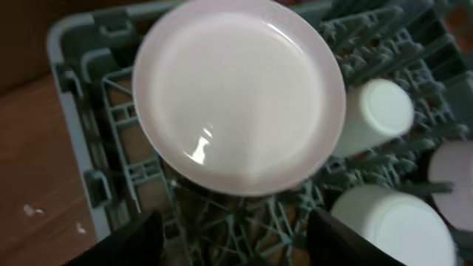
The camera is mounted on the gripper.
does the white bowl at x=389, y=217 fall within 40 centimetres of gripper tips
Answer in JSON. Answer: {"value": true}
